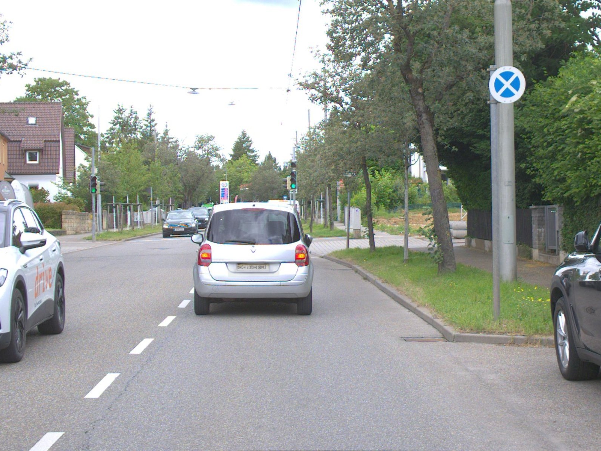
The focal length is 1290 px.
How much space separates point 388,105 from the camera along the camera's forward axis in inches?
1146

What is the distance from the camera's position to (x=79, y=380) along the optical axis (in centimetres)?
1164

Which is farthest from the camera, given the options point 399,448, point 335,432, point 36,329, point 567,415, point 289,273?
point 289,273

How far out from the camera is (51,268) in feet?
45.8

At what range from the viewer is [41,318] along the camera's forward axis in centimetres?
1339

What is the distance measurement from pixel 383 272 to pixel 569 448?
1943 cm

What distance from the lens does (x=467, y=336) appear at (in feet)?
47.4

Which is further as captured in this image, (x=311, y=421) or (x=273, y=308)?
(x=273, y=308)

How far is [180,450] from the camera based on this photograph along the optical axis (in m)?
8.30

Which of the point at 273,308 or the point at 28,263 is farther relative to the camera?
the point at 273,308

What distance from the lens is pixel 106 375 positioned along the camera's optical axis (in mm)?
11982

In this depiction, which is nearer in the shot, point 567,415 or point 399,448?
point 399,448

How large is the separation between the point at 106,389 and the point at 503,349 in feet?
15.8

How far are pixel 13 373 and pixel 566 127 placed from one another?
14917 mm

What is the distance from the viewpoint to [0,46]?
34265mm

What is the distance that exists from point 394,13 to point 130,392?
1287cm

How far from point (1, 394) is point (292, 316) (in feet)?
24.9

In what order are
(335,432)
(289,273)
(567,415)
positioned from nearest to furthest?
(335,432), (567,415), (289,273)

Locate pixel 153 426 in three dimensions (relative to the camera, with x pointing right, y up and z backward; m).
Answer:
(-1.04, -1.42, -9.16)

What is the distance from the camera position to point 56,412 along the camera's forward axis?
986 cm

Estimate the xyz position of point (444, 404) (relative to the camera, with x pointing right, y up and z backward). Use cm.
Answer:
(115, -141, -1020)

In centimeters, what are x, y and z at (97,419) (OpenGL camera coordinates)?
(-151, -143, -960)

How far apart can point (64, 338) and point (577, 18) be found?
51.1ft
